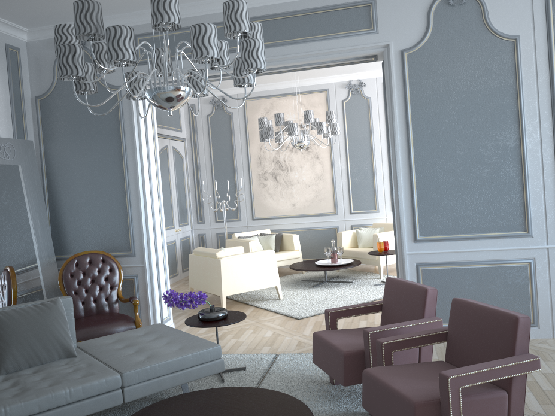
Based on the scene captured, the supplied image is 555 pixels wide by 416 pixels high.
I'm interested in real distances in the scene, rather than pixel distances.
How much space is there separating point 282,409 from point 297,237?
16.0ft

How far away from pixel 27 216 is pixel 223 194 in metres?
4.00

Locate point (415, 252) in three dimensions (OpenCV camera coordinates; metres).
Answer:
(1.03, 0.34, 4.01)

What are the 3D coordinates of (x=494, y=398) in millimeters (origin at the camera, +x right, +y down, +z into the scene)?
(892, 784, 2211)

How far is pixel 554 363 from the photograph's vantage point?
3374mm

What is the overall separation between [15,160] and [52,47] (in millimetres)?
1049

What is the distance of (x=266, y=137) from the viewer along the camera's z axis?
615 centimetres

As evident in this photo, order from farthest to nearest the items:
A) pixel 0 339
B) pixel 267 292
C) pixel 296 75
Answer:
pixel 296 75 > pixel 267 292 > pixel 0 339

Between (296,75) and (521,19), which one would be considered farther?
(296,75)

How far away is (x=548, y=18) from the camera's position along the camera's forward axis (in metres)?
3.72

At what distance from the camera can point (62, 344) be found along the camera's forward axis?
296cm

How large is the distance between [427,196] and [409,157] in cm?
32

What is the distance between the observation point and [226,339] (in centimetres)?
443

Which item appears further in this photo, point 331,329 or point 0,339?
point 331,329

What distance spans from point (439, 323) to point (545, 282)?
1432mm

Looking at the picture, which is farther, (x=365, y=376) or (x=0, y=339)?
(x=0, y=339)

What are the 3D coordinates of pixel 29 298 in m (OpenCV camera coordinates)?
(-1.95, 0.71, 4.14)

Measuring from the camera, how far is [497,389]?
7.36 feet

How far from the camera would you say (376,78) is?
7.54m

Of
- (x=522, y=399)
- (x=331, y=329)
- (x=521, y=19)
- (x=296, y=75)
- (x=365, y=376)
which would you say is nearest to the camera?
(x=522, y=399)

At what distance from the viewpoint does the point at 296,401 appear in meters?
2.50

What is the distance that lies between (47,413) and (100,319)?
1630 mm

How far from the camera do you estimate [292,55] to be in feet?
13.5
